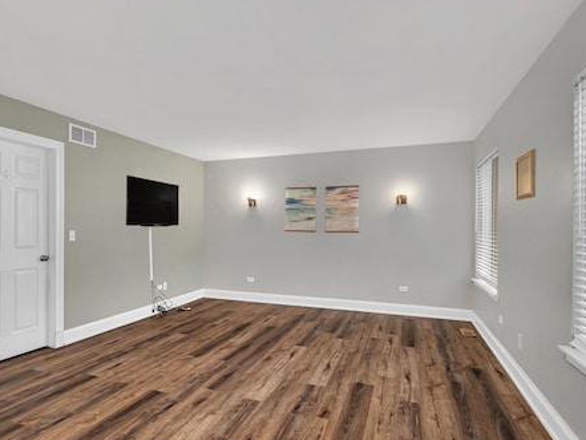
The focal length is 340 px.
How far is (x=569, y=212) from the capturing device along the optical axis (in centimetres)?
209

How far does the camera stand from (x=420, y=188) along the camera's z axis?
5.20 m

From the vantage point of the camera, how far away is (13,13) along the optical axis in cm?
192

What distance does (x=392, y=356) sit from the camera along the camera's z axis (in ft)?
11.7

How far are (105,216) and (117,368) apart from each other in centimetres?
196

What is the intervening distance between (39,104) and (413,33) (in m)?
3.49

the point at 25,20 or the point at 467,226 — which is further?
the point at 467,226

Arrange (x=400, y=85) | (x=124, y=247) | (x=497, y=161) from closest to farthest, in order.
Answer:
(x=400, y=85)
(x=497, y=161)
(x=124, y=247)

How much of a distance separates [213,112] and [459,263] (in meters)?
3.94

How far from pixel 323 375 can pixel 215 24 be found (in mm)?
2856

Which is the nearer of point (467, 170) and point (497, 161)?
point (497, 161)

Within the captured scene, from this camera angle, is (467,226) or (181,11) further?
(467,226)

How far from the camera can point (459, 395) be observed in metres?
2.74

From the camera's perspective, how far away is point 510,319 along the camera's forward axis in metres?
3.16

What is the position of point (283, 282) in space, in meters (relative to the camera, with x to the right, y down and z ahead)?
(-0.18, 1.07, 5.81)

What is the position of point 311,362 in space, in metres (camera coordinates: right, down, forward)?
(0.17, 1.40, 3.35)

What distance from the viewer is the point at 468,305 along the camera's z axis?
16.4ft

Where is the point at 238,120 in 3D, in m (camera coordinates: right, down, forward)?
(-0.64, -1.14, 3.95)

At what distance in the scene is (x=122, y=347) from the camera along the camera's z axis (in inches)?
142

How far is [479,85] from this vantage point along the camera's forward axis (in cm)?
308

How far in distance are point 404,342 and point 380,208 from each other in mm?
2085

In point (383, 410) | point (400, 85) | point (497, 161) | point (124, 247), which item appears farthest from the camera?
point (124, 247)

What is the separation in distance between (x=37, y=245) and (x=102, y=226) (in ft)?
2.50
